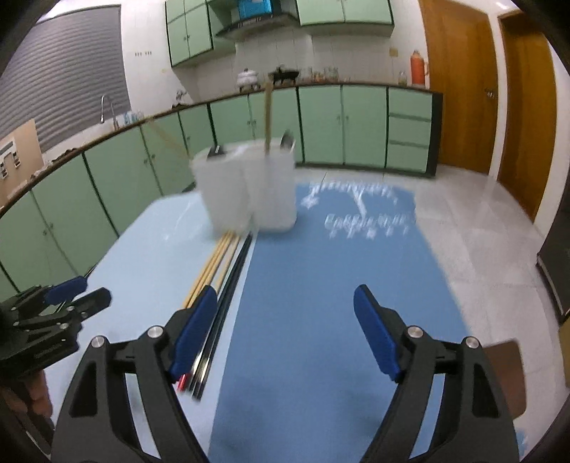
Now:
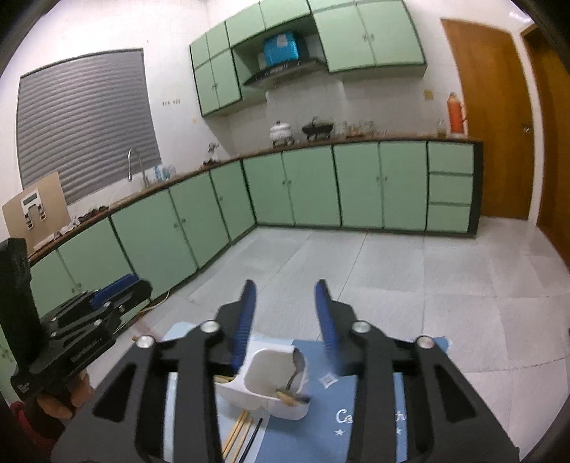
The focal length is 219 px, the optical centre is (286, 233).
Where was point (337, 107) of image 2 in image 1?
[303, 59]
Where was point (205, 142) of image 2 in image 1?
[173, 90]
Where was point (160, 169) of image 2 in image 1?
[129, 115]
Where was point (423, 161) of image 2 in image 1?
[383, 104]
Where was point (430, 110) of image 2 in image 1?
[393, 66]
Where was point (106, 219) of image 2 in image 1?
[79, 155]
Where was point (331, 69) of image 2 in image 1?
[302, 23]
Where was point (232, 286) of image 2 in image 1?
hidden
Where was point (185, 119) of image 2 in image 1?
[155, 69]
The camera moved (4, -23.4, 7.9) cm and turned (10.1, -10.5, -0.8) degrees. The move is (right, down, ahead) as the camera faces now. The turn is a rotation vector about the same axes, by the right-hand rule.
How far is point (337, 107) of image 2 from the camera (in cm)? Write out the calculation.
Match in image 1: (303, 59)
Lens distortion: too large to triangulate
Depth ~ 185.2 cm
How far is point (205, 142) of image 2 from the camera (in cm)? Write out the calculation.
Match in image 1: (173, 90)
Lens distortion: too large to triangulate
Depth ~ 225.5 cm
